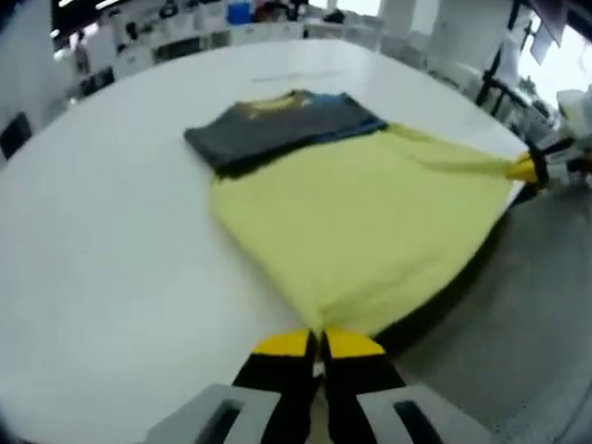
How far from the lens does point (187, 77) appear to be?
1.874 ft

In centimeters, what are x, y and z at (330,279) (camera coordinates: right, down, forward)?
(2.7, 4.7, 18.8)

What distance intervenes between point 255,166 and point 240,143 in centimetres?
4.5

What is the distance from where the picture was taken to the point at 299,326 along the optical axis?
7.31 inches

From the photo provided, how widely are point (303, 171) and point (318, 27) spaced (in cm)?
287.3

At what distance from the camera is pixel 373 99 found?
18.84 inches

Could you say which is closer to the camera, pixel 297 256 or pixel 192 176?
pixel 297 256

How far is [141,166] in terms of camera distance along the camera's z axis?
0.309m

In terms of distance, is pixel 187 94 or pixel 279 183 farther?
pixel 187 94

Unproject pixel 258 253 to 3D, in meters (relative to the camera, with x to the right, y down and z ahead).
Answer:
(-0.034, 0.029, 0.214)

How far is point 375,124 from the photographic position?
38.3 cm

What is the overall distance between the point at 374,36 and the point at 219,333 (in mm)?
3077

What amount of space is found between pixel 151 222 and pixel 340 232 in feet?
0.711

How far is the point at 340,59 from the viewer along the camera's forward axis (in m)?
0.716

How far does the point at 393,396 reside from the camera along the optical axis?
0.182 ft

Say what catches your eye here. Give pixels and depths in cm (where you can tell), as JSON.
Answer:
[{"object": "garment", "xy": [356, 221], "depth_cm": 24.0}, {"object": "white table", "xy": [94, 248]}]

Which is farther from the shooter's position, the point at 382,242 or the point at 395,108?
the point at 395,108

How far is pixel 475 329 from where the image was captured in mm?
181
